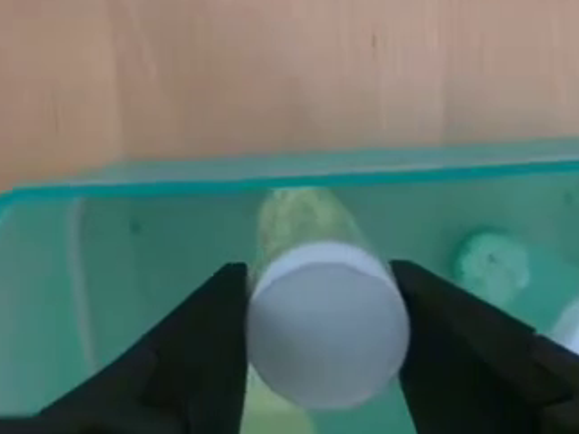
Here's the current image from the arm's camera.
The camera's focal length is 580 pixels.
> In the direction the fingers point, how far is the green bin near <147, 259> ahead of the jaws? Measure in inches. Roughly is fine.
2 inches
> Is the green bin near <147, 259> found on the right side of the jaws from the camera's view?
No
